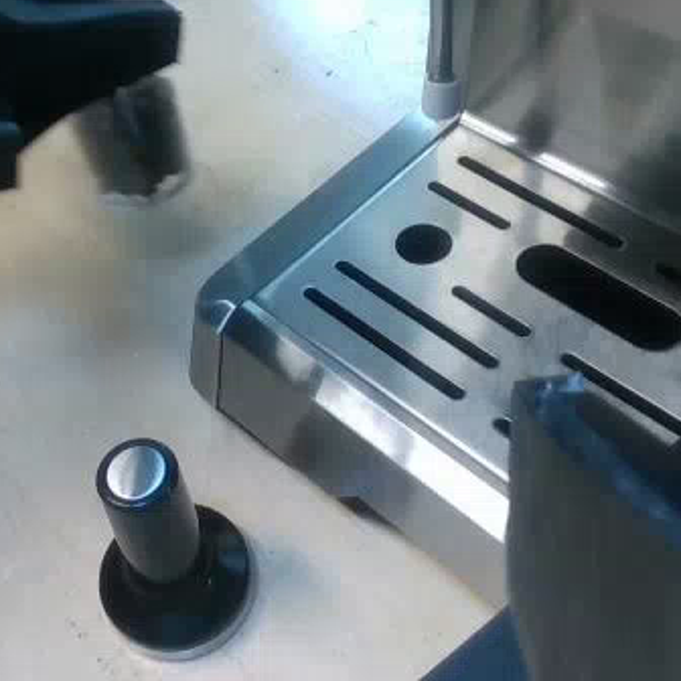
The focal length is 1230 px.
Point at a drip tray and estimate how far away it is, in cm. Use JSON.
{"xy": [483, 274], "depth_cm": 40.4}
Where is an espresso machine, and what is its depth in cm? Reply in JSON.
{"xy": [594, 205], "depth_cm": 41.7}
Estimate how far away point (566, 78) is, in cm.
40.5
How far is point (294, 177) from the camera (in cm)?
53.0
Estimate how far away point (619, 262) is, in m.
0.400
